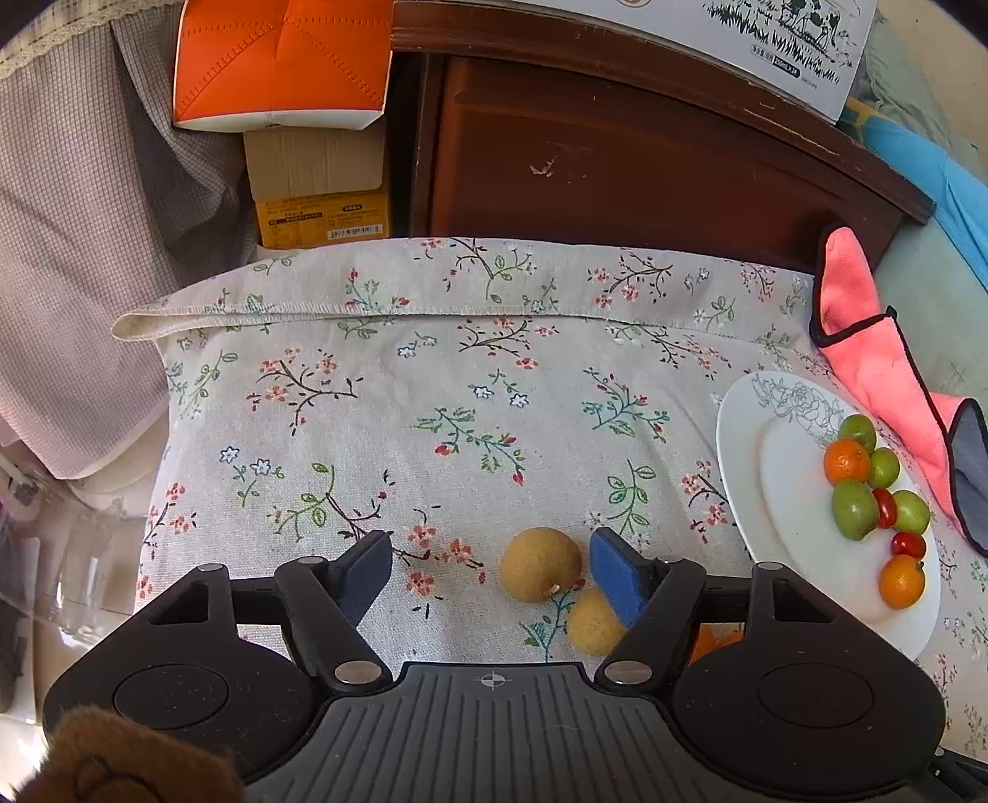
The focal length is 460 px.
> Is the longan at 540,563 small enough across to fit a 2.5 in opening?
Yes.
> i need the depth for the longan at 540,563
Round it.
0.16 m.
